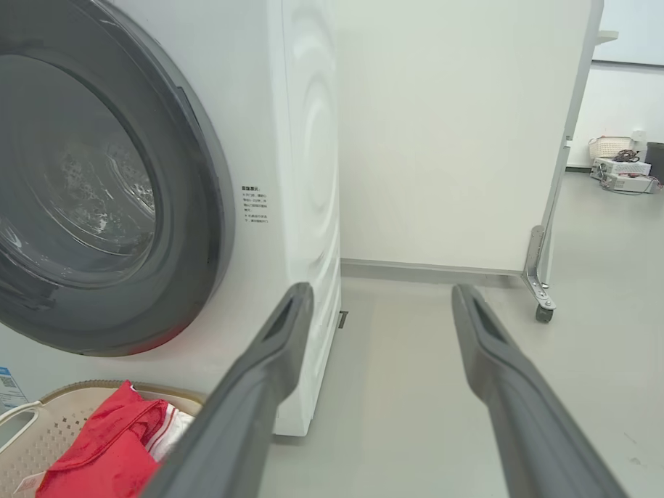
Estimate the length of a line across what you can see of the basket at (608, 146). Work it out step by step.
Physical size ~ 32.5 cm
Endpoints: (589, 149), (631, 143)
Apparent size = sqrt((631 - 589)**2 + (149 - 143)**2) = 42 px
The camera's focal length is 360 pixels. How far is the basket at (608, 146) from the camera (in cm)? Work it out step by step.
Distance from the camera = focal length * physical size / apparent size = 360 * 32.5 / 42 = 278.6 cm
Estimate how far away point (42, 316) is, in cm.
44.6
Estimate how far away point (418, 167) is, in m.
1.019
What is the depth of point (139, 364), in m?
0.559
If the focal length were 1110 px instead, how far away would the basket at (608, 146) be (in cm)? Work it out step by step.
Distance from the camera = focal length * physical size / apparent size = 1110 * 32.5 / 42 = 858.9 cm
